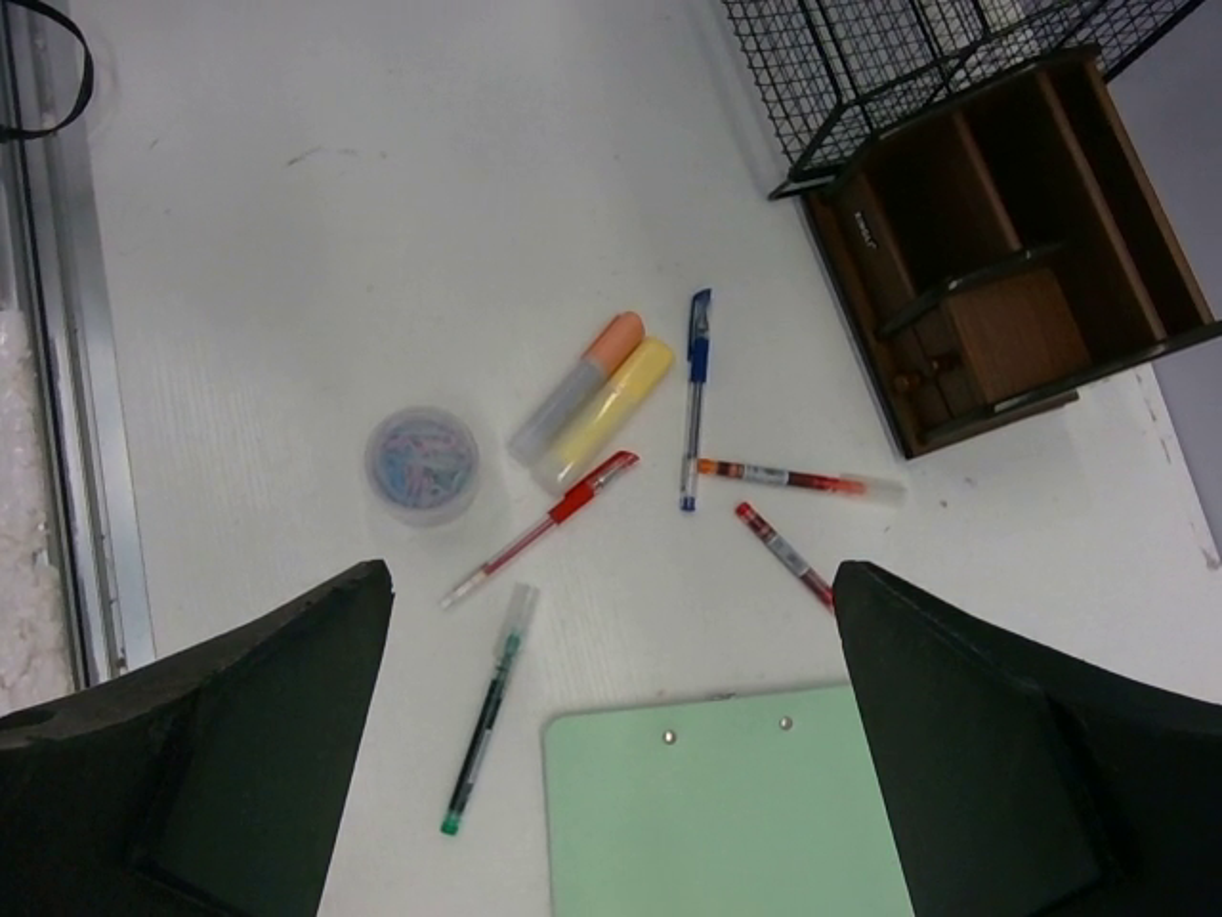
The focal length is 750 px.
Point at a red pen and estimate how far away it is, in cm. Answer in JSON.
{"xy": [587, 488], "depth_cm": 45.7}
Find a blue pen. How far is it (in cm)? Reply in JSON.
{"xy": [697, 323], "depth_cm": 49.3}
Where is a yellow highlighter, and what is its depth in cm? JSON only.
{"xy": [642, 371], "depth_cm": 46.8}
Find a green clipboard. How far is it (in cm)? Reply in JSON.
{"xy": [736, 807], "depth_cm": 44.0}
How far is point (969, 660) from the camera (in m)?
0.094
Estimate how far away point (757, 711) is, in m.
0.454
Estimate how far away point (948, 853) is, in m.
0.101
